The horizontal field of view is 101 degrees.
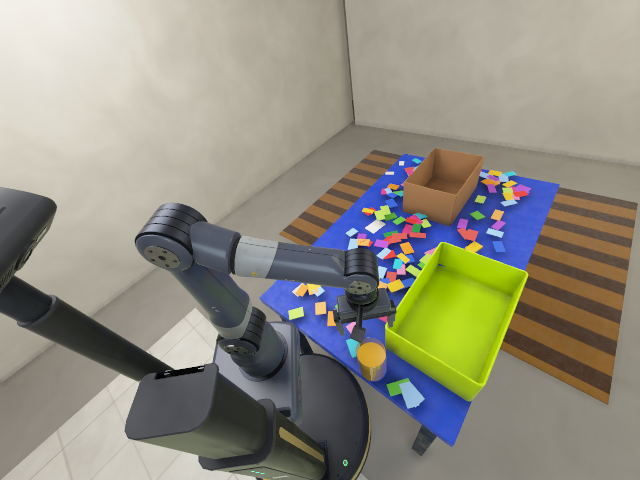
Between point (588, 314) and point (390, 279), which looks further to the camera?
point (588, 314)

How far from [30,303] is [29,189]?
1.993m

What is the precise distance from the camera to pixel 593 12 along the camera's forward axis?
1.919m

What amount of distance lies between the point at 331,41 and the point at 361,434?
371.7 centimetres

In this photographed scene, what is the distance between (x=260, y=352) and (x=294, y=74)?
9.862 ft

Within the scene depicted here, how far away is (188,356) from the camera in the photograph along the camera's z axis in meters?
1.800

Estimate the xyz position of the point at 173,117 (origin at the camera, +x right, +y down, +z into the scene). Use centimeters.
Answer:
(-118.6, -99.2, 215.2)

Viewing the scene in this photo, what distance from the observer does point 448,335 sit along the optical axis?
89.8 cm

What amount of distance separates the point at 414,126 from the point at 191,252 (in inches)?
138.22

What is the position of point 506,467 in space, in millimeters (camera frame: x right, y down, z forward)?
(819, 1000, 1168)

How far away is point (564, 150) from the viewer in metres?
2.528

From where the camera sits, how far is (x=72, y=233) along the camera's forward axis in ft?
6.331

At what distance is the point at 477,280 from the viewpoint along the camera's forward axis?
1.004m

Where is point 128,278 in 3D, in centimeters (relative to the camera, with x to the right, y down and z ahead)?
(-168.5, 33.9, 233.9)

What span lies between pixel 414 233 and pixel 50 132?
226.2cm

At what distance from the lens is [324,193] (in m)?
2.817

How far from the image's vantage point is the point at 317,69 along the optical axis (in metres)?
3.099

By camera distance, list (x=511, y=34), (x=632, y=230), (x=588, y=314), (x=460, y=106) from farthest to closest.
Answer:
(x=460, y=106), (x=511, y=34), (x=632, y=230), (x=588, y=314)

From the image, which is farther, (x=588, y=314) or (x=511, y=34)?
(x=511, y=34)

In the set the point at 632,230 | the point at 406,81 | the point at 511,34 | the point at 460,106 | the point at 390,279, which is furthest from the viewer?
the point at 406,81

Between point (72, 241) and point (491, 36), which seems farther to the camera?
point (491, 36)

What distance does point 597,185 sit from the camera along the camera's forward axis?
7.252 ft

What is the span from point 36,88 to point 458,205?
2.432 metres
